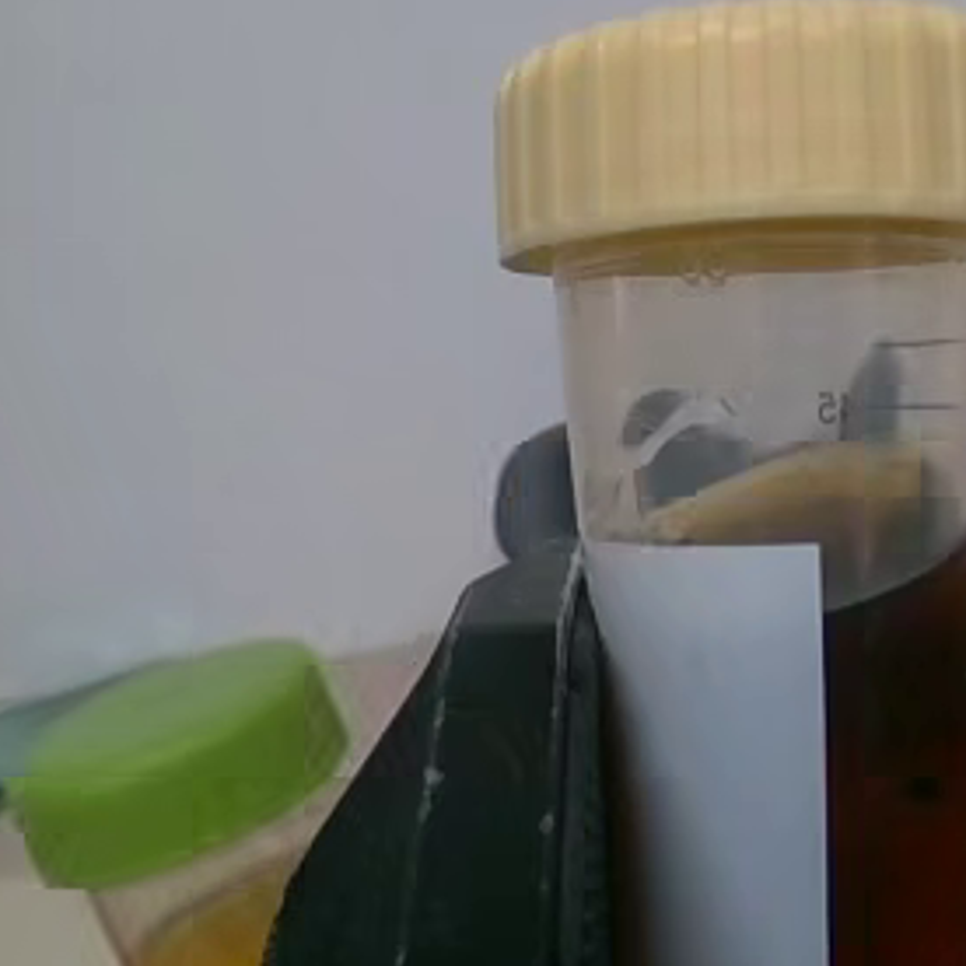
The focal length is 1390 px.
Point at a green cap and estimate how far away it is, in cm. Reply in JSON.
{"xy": [187, 757], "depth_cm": 14.3}
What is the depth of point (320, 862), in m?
0.07
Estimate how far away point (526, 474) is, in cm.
50.3
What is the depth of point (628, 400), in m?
0.08
